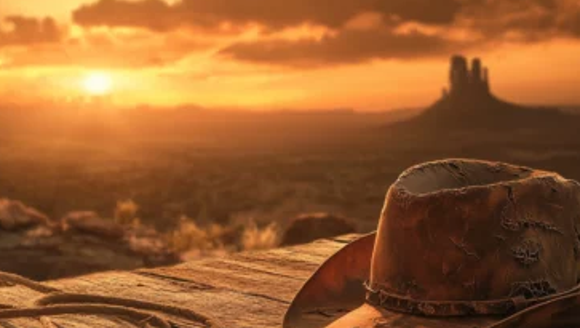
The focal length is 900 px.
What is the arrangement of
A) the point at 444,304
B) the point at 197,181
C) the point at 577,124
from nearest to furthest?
the point at 444,304
the point at 197,181
the point at 577,124

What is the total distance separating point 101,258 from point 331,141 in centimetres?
4577

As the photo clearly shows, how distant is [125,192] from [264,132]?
45266 millimetres

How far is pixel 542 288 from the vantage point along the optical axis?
210 centimetres

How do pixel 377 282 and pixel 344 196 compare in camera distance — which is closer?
pixel 377 282

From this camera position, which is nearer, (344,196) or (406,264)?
(406,264)

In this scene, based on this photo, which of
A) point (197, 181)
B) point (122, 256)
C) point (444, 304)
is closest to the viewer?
point (444, 304)

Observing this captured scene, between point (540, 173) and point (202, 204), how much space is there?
969 inches

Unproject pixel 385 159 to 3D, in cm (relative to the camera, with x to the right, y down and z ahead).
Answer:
(422, -21, 3974)

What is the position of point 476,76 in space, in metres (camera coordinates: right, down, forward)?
(12.79, -6.02, 62.03)

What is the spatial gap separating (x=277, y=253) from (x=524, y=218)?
1701 millimetres

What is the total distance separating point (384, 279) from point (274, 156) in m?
42.3

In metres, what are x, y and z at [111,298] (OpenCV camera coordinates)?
(-0.52, 0.39, 2.56)

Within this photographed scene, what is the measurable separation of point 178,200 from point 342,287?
25.0 m

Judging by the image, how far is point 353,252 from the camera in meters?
2.71

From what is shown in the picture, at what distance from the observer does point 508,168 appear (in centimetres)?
245

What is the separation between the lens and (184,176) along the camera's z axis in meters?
32.6

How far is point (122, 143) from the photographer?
174ft

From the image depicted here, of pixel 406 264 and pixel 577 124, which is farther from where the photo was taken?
pixel 577 124

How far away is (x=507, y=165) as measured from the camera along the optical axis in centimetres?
243

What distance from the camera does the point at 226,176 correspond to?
111 ft

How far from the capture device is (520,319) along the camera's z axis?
1.96 meters

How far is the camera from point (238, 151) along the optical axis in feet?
160
